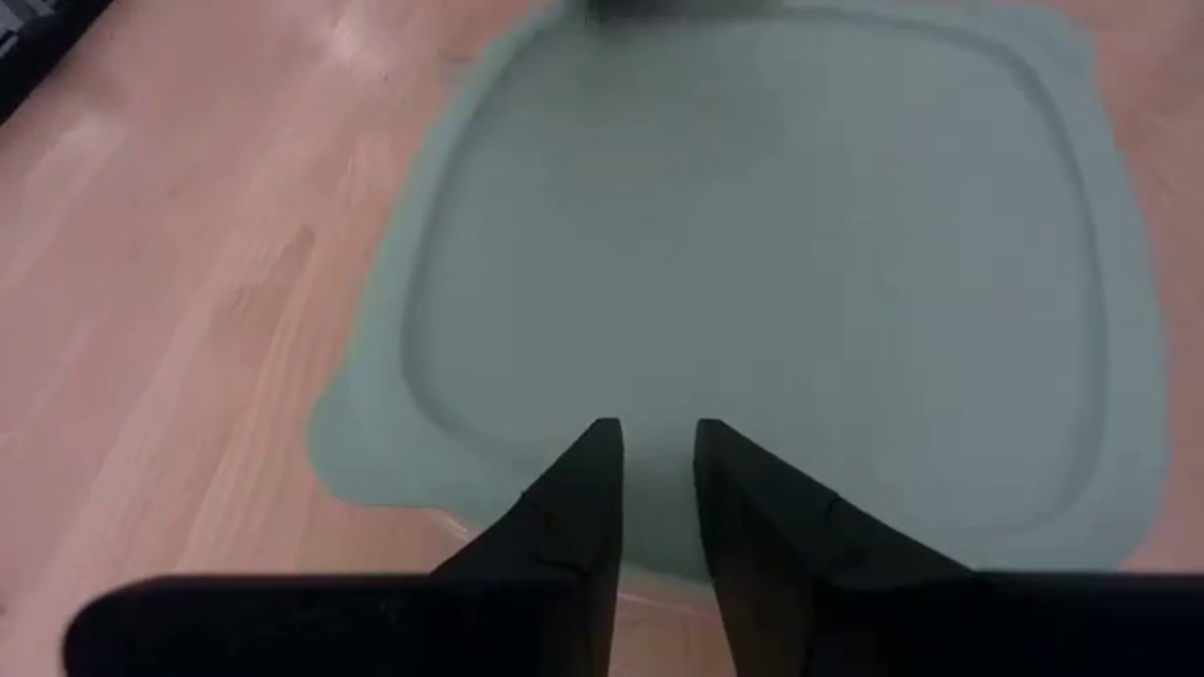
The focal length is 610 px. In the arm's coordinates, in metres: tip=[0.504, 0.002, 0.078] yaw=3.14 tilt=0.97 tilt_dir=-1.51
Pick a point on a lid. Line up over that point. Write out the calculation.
Lid: pixel (755, 264)
Going straight down, the gripper lands at: (671, 562)
Error right in the image ≈ 0.023 m
Error up in the image ≈ 0.047 m
Image right, in the arm's axes = (cos(yaw), sin(yaw)) = (cos(3.14), sin(3.14)) = (-1.000, 0.002)
Image up, in the arm's axes = (-sin(yaw), cos(yaw)) = (-0.002, -1.000)
Move = error right · image right + error up · image up = 0.023 · (-1.000, 0.002) + 0.047 · (-0.002, -1.000) = (-0.023, -0.047) m
Target = tip + move = (0.504, 0.002) + (-0.023, -0.047) = (0.481, -0.045) m
Distance to move = √((-0.023)² + (-0.047)²) = 0.052 m
Lined up to begin with (within 0.02 m)? 0.052 ≥ 0.02, so no
